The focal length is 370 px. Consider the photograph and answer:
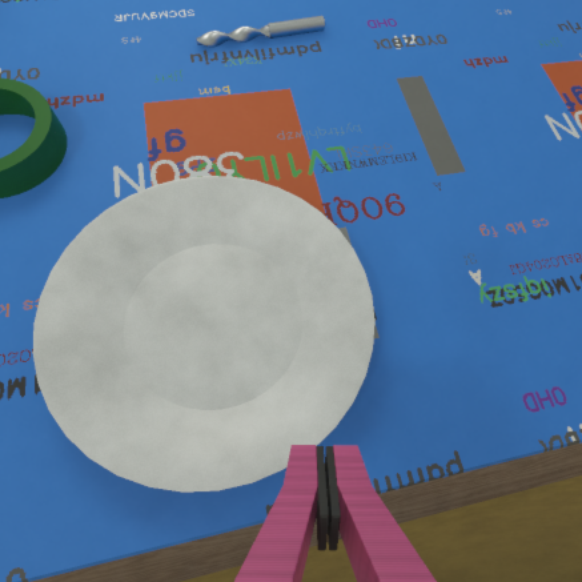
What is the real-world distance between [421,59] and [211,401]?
0.384m

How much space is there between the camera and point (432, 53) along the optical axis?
39.1 cm

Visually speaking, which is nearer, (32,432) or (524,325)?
(32,432)

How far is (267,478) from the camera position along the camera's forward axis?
0.721 ft

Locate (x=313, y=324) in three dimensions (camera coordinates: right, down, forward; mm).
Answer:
(16, 24, 256)

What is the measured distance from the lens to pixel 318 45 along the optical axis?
15.25 inches

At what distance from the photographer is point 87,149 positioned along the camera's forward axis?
319 millimetres

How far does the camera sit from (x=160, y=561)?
880mm

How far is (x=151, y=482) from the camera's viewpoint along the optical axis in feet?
0.641

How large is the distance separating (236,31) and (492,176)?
27.5 centimetres

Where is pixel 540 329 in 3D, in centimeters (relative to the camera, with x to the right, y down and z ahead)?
(18.4, 2.9, 27.0)

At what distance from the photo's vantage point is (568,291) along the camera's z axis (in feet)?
0.932

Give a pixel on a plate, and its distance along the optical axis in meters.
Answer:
(203, 333), 0.253 meters

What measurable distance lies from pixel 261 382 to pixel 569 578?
555 millimetres

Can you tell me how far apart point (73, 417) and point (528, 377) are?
0.967ft

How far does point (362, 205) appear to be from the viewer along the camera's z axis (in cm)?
30.9
